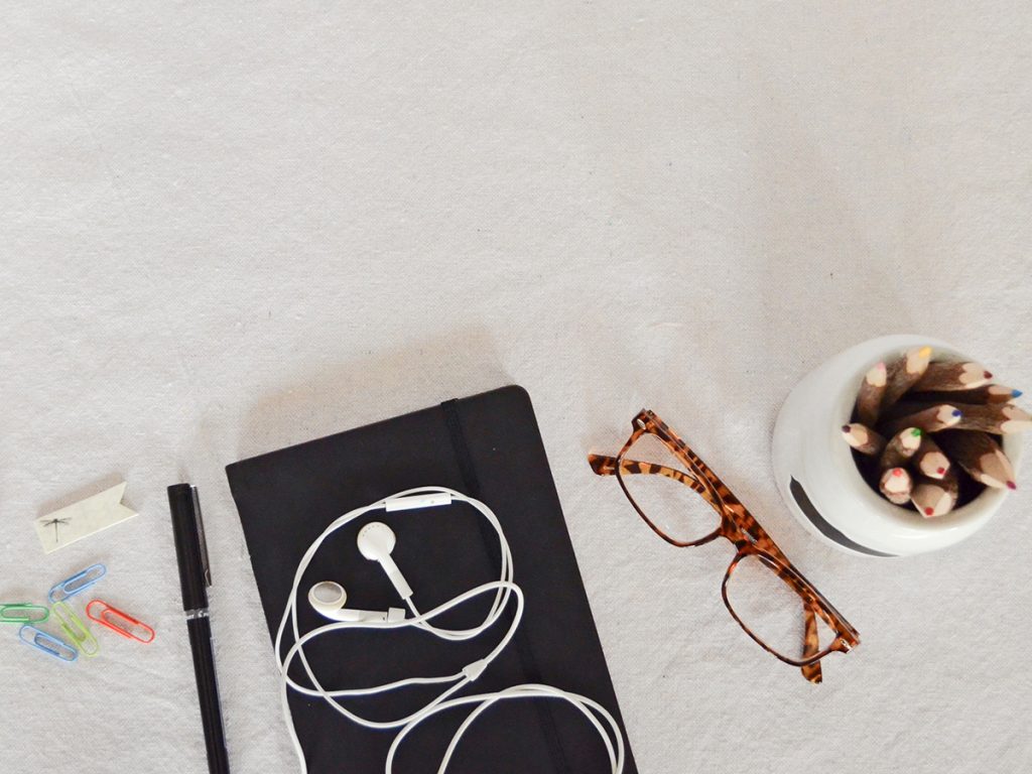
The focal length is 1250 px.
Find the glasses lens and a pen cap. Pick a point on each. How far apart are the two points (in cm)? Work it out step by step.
Glasses lens: at (772, 609), depth ≈ 57.4 cm
Pen cap: at (188, 546), depth ≈ 56.2 cm
Difference across the image ≈ 26.7 cm
Depth difference = 57.4 − 56.2 = 1.2 cm
Straight-line distance = √(difference across the image² + depth difference²) = √(26.7² + 1.2²) = 26.7 cm
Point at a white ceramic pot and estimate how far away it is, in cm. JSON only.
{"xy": [836, 473], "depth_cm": 49.7}
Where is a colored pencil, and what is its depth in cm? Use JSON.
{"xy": [974, 395], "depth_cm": 49.6}
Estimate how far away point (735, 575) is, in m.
0.576
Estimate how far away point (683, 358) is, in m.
0.584
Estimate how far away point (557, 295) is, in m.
0.587
